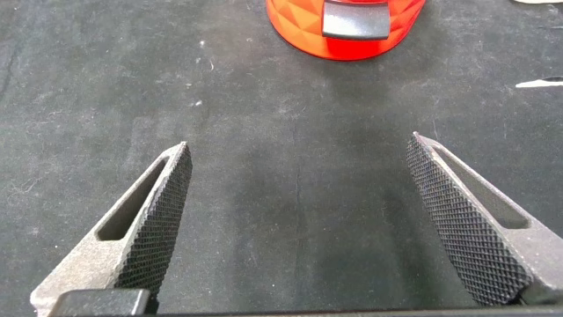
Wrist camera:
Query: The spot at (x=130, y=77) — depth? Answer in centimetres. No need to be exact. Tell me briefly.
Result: In camera coordinates, the spot at (x=130, y=77) has a depth of 23 cm.
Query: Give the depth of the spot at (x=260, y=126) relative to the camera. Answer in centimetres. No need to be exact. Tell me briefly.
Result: The distance from the camera to the spot at (x=260, y=126) is 21 cm.
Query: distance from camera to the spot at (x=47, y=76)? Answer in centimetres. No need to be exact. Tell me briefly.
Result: In camera coordinates, the spot at (x=47, y=76) has a depth of 23 cm.
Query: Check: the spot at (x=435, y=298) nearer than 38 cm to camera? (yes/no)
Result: yes
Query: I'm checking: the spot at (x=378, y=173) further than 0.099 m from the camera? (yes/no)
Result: yes
